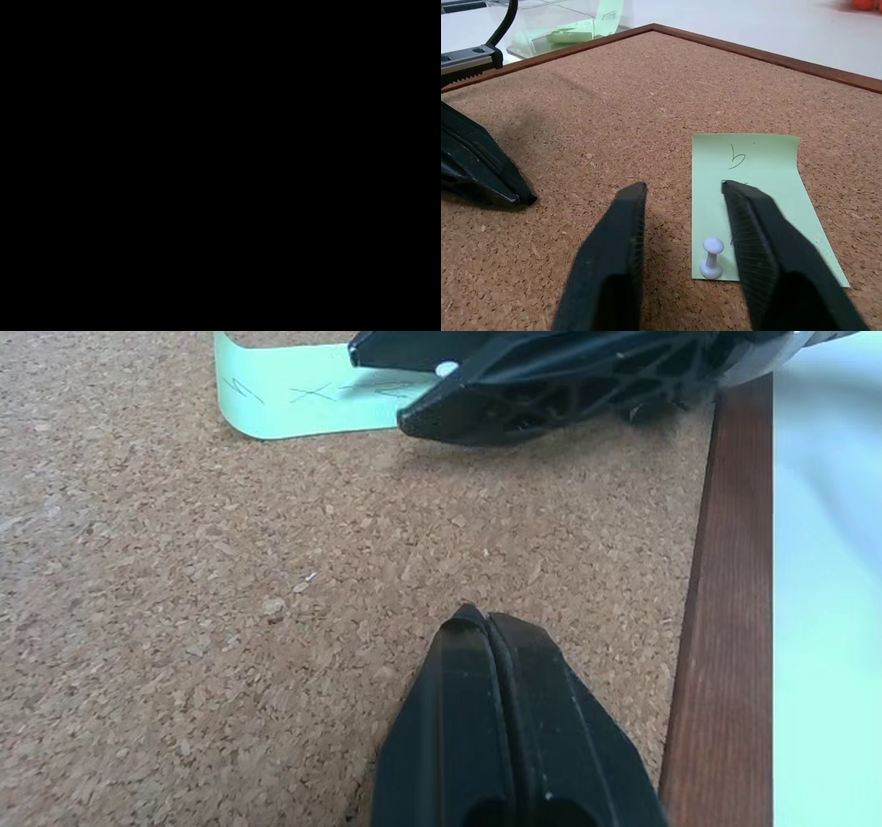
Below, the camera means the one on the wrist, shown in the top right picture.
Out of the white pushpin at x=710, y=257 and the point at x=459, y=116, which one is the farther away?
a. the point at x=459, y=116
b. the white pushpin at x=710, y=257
a
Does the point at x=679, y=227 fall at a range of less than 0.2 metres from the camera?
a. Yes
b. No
a
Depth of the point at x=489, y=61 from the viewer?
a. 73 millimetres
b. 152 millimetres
b
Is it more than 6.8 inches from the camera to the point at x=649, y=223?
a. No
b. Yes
a
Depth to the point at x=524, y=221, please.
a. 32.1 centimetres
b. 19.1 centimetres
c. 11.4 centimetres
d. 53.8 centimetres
c
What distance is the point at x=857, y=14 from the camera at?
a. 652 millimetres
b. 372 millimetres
b
